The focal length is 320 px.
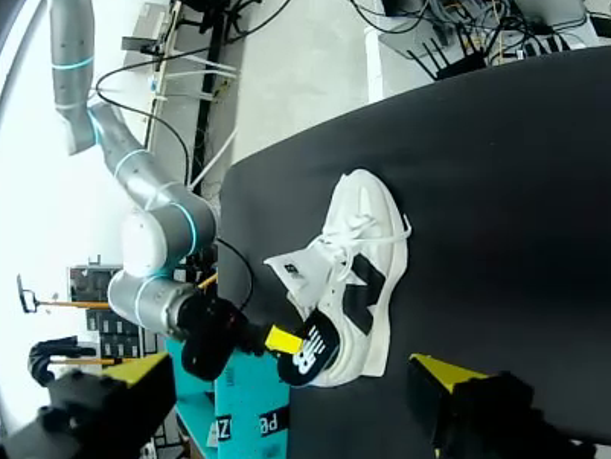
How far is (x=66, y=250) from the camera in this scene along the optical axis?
2.486m

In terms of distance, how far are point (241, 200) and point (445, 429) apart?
2.549 ft

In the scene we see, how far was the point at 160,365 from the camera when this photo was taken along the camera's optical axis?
3.39 inches

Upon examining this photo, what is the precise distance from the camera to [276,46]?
230.6cm

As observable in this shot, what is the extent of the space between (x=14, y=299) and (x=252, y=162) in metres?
3.156

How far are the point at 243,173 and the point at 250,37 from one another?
2.625 meters

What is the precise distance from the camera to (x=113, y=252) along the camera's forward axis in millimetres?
2789

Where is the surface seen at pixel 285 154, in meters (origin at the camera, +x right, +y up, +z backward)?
(-0.040, 0.155, -0.651)

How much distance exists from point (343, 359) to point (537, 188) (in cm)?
29.9

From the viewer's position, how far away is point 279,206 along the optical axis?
25.71 inches

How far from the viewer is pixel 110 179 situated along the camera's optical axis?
2766mm

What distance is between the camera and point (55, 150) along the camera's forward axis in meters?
2.399

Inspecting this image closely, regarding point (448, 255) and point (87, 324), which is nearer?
point (448, 255)

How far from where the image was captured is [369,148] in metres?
0.463

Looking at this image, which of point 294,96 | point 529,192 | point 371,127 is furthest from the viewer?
point 294,96

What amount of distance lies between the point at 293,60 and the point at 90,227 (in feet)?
7.903

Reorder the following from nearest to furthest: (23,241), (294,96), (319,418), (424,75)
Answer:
(319,418)
(424,75)
(294,96)
(23,241)

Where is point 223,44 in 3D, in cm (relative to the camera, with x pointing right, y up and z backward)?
(-94.6, 222.9, -330.8)

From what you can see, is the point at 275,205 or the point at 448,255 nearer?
the point at 448,255

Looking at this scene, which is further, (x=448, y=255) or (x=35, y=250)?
(x=35, y=250)

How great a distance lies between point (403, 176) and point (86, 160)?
3.237m

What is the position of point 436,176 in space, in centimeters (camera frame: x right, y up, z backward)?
(16.1, 6.7, -36.9)

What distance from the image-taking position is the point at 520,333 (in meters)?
0.267
